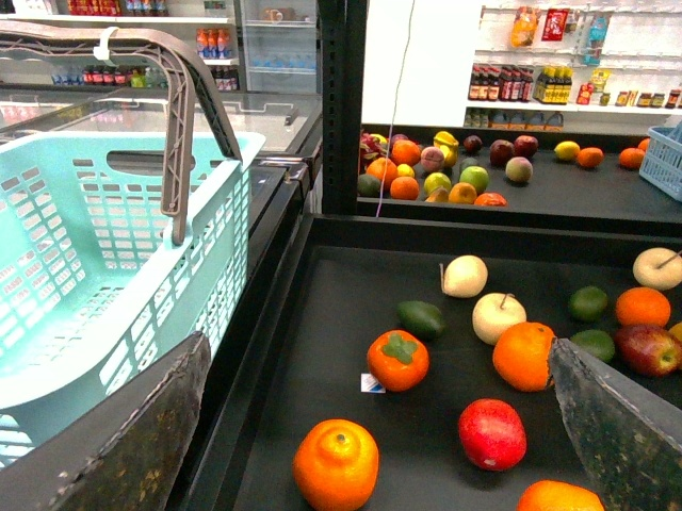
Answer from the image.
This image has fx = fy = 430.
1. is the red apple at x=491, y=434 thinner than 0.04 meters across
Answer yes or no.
no
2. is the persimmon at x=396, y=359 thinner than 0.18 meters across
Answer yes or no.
yes
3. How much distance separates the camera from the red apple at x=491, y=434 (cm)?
48.5 centimeters
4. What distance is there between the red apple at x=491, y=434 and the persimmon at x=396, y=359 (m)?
0.152 meters
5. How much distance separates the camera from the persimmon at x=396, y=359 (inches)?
23.0 inches
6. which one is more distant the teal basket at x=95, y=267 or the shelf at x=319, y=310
the shelf
